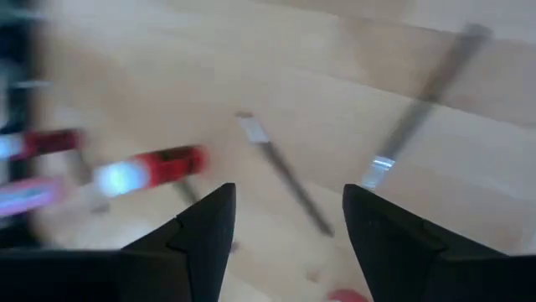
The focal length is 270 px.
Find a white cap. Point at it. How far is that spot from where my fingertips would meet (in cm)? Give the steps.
Where the fingertips would meet: at (293, 195), depth ≈ 10.9 cm
White cap: at (121, 177), depth ≈ 22.1 cm
Forward = object depth - fingertip depth = 22.1 - 10.9 = 11.2 cm
Right of the fingertips ≈ -12.9 cm
Down from the fingertips ≈ 0.5 cm
Distance = sqrt(forward^2 + right^2 + down^2) = sqrt(11.2^2 + (-12.9)^2 + 0.5^2) = 17.1 cm
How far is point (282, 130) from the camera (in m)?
0.253
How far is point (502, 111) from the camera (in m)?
0.177
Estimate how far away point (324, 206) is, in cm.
24.5
